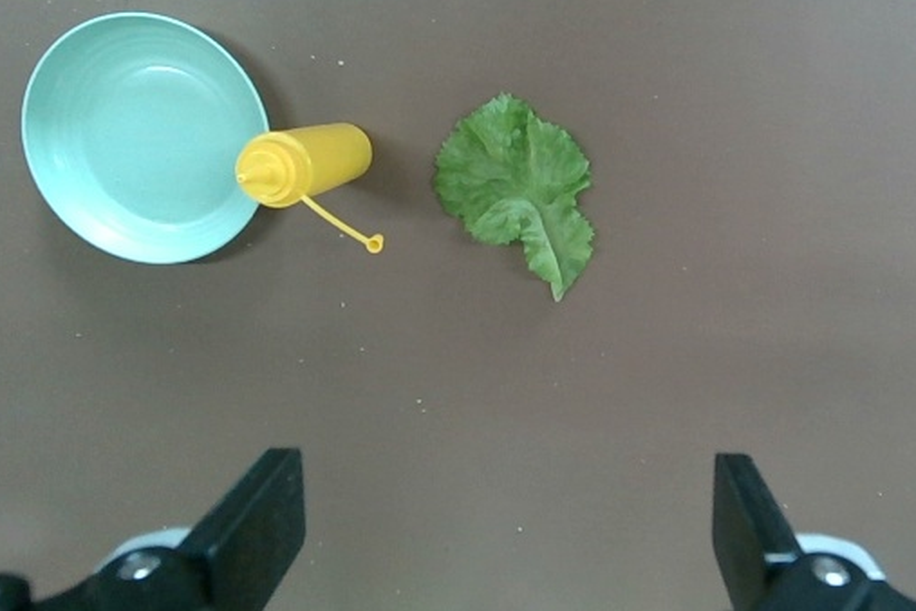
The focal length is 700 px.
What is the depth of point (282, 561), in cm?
14.1
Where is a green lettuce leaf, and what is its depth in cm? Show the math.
Location: (510, 167)
Opposite edges: (452, 133), (592, 239)
Span in pixels = √((592 - 452)² + (239 - 133)²) = 176 px
Physical span ≈ 14.3 cm
Distance from the camera = focal length · physical span / span in pixels = 700 · 14.3 / 176 = 56.9 cm
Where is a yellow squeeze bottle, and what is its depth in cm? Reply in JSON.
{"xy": [286, 167], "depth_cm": 42.6}
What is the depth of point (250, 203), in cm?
56.2
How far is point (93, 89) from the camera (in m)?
0.557
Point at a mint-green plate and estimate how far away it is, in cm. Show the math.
Location: (141, 112)
Opposite edges: (125, 257), (158, 17)
Span in pixels = √((158 - 125)² + (257 - 17)²) = 242 px
Physical span ≈ 19.5 cm
Distance from the camera = focal length · physical span / span in pixels = 700 · 19.5 / 242 = 56.4 cm
